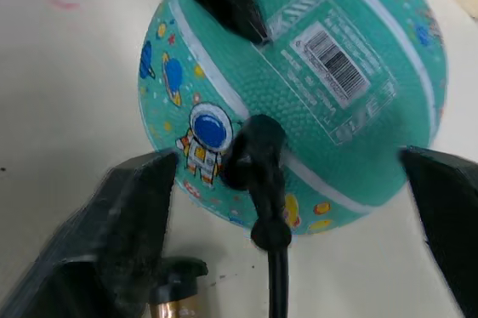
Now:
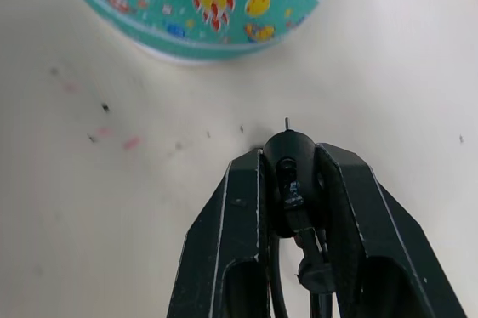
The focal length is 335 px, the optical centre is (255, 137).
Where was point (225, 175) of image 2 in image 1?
on the gripper
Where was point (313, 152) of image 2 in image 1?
on the gripper
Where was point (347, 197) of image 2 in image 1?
on the gripper
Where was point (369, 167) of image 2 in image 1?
on the gripper
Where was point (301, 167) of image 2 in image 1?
on the gripper
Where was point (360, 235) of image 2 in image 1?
on the gripper
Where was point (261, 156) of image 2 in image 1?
on the gripper
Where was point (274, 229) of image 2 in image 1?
on the gripper
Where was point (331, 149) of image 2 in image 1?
on the gripper
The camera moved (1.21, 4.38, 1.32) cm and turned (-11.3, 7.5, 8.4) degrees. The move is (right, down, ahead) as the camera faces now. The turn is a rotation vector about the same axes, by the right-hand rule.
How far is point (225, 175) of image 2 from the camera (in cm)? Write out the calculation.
In image 1: it moves with the camera, so can't triangulate
Depth by eye ≈ 8.1 cm
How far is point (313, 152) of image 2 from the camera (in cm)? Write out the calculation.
In image 1: it moves with the camera, so can't triangulate
Depth by eye ≈ 9.5 cm
